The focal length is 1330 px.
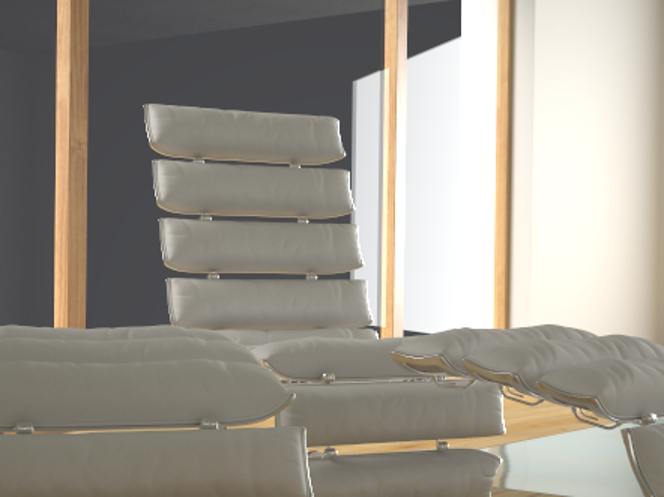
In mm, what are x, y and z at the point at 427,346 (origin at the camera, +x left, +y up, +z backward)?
(-172, -176, -2397)

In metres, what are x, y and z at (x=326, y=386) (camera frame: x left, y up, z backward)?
(0.01, -0.29, -2.79)

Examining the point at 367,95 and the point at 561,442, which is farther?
the point at 367,95

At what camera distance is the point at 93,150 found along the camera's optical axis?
14.7ft

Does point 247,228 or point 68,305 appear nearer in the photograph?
point 247,228

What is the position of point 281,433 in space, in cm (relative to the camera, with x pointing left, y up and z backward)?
(8, -28, -203)

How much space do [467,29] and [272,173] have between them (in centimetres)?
313

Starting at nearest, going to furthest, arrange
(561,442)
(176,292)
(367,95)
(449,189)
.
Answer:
(176,292) → (561,442) → (367,95) → (449,189)

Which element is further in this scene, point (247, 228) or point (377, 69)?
point (377, 69)

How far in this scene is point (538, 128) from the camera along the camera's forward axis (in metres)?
6.65

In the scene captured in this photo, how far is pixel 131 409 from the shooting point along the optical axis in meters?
2.05

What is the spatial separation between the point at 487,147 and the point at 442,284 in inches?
30.6

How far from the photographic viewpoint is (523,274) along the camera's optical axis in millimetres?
6625

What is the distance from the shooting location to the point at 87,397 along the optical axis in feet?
6.66

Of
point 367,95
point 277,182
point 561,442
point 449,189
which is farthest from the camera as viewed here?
point 449,189

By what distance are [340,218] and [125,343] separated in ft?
11.1

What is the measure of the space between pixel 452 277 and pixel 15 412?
443 cm

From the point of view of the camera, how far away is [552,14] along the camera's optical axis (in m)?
6.76

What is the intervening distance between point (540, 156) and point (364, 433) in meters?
4.09

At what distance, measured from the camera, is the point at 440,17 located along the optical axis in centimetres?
621

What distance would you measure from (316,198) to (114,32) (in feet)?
4.54

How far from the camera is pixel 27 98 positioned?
4271mm

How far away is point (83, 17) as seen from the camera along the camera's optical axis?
443cm
